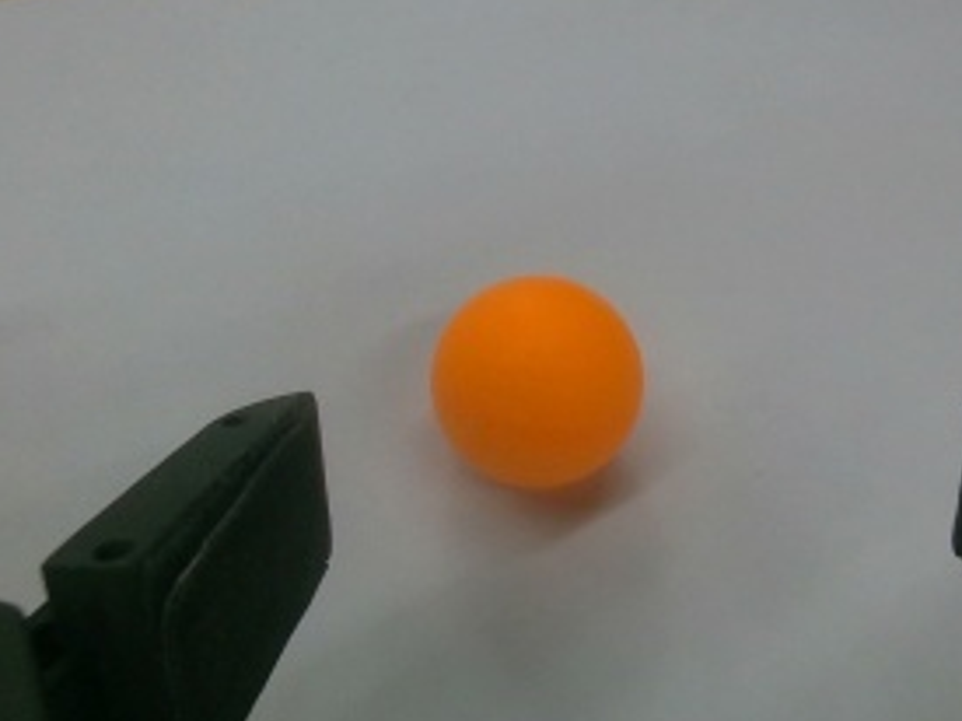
The estimated width of the small round orange plastic ball is 4 cm.
